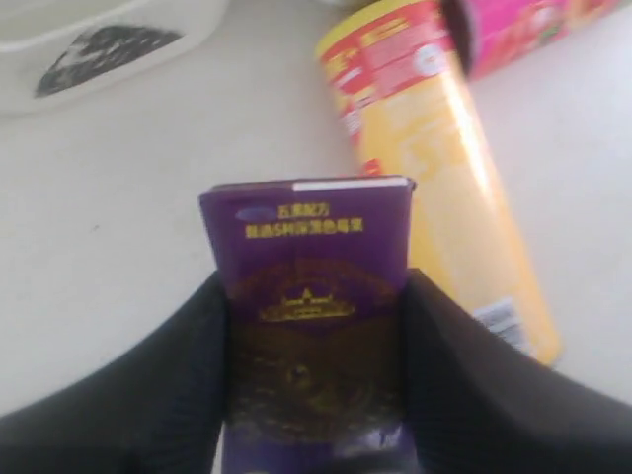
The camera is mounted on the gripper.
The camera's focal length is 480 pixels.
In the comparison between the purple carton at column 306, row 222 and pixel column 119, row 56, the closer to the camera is the purple carton at column 306, row 222.
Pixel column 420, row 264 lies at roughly 24.9 centimetres from the camera.
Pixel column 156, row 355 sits 8.4 centimetres from the camera.
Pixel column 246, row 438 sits 10.9 centimetres from the camera.
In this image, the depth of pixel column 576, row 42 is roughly 35.5 centimetres.
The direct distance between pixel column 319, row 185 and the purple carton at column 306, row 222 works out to 0.9 centimetres.
